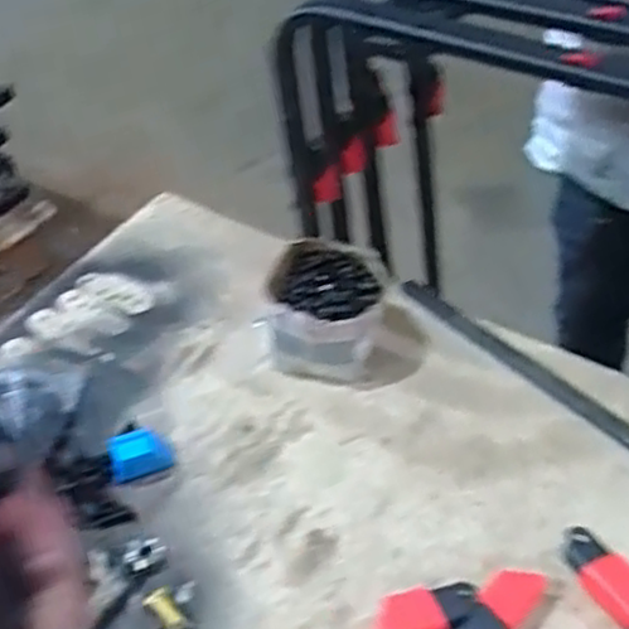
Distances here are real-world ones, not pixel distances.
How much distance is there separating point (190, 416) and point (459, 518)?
274mm

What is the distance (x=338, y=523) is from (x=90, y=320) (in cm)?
37.5

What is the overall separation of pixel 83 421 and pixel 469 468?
14.59 inches

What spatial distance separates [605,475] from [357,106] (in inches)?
19.91

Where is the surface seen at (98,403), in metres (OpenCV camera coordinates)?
(-0.212, 0.088, 0.877)

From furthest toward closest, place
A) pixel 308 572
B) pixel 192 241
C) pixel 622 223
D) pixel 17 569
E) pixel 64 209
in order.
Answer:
pixel 64 209 > pixel 622 223 > pixel 192 241 > pixel 308 572 > pixel 17 569

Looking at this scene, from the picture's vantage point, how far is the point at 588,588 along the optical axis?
0.696 m

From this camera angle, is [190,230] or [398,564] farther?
[190,230]

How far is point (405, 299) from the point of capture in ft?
3.147

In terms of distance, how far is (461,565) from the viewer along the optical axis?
73.4cm

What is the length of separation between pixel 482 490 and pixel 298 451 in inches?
6.78

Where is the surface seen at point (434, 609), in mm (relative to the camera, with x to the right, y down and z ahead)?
(93, 229, 679)

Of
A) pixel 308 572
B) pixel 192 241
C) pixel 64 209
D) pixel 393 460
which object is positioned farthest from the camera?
pixel 64 209

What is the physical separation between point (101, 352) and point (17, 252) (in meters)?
1.420

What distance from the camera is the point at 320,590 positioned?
717 mm

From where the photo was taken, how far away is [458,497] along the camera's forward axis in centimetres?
78.6

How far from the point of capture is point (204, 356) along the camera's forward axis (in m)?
0.918

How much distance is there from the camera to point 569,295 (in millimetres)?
1462

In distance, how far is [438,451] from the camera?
0.825m

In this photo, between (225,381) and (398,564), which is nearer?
(398,564)

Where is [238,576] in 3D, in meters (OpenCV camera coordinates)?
(-0.063, 0.218, 0.732)

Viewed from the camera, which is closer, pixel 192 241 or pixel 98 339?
pixel 98 339

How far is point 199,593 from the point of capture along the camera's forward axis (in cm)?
71.9
